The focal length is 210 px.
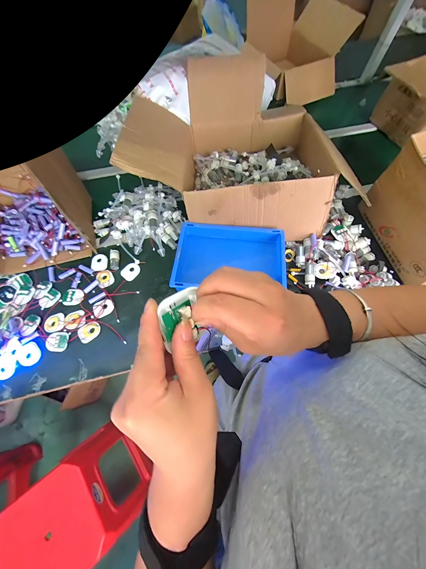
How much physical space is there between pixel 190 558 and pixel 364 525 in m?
0.130

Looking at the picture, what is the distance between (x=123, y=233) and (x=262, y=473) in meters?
0.744

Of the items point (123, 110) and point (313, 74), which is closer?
point (123, 110)

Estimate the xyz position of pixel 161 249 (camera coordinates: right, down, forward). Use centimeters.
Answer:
(-16.9, -11.6, 67.9)

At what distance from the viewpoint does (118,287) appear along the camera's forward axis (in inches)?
25.25

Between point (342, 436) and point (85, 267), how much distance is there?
74.0 centimetres

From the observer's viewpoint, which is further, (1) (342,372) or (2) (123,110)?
(2) (123,110)

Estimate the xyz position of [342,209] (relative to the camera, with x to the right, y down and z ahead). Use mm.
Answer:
(434, -251, 684)

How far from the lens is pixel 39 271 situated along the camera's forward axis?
2.174 ft

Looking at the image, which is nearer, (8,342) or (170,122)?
(8,342)

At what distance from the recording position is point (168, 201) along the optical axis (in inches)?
27.81

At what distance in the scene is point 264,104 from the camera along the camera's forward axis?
0.949 metres

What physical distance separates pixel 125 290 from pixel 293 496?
61.4cm

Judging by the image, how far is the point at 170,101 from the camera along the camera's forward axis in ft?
2.369

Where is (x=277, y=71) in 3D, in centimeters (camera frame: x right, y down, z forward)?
(30.8, -101.2, 96.8)

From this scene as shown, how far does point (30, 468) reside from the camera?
3.391 ft

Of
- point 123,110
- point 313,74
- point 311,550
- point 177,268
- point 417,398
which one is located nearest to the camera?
point 311,550

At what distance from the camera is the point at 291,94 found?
1.203 m

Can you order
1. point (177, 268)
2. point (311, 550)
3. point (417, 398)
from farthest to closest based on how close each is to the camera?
point (177, 268), point (417, 398), point (311, 550)

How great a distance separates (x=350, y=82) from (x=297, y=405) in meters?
1.828

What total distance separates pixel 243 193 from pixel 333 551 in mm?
608

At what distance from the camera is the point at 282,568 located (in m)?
0.115

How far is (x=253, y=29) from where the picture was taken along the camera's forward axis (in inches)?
47.70
